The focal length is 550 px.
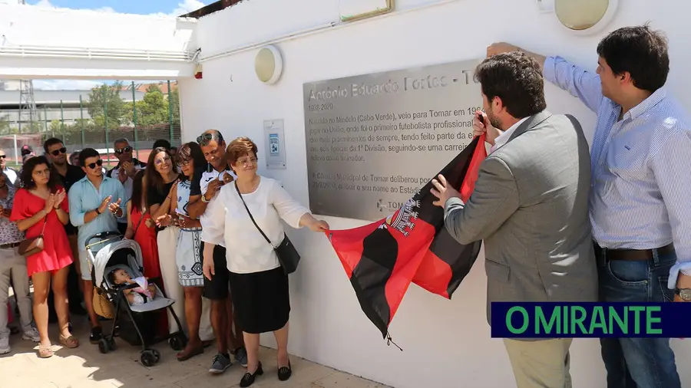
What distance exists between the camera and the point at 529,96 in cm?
216

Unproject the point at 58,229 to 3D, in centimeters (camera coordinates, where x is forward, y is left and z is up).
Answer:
(504, 261, -32)

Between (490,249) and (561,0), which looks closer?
(490,249)

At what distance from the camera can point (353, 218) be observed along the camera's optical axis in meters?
3.89

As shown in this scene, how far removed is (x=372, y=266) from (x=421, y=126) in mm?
923

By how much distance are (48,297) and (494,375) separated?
4781 millimetres

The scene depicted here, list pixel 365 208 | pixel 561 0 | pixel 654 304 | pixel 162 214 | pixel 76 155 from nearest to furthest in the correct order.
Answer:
1. pixel 654 304
2. pixel 561 0
3. pixel 365 208
4. pixel 162 214
5. pixel 76 155

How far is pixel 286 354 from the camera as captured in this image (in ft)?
13.8

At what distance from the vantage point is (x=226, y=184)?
403 centimetres

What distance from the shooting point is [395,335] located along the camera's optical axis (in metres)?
3.81

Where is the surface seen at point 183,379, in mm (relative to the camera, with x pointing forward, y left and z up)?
(4344, 1272, -1452)

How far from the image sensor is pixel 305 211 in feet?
12.7

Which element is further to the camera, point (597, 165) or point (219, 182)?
point (219, 182)

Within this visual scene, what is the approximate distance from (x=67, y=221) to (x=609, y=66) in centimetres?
477

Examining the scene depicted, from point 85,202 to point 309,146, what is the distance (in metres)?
2.25

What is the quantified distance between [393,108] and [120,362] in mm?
3260

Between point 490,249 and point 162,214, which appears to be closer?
point 490,249

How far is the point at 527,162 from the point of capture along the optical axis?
2043mm

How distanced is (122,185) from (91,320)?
4.42ft

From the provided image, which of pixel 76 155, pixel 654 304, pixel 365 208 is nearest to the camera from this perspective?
pixel 654 304

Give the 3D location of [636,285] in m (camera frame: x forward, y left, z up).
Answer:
(2.18, -1.15, -0.36)

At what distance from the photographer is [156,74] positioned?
17.7 feet

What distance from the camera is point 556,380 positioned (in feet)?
7.33
